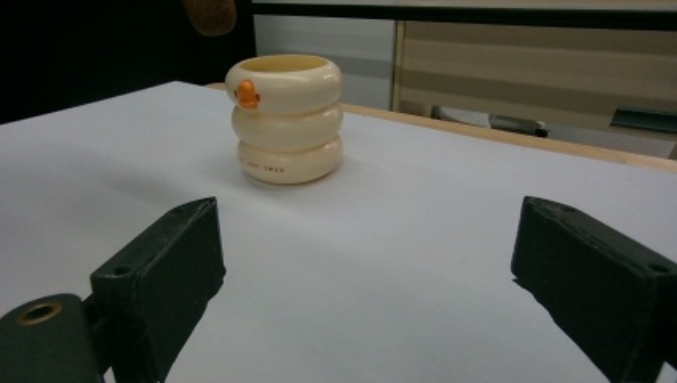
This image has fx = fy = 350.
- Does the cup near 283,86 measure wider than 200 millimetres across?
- no
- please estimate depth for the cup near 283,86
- 269 millimetres
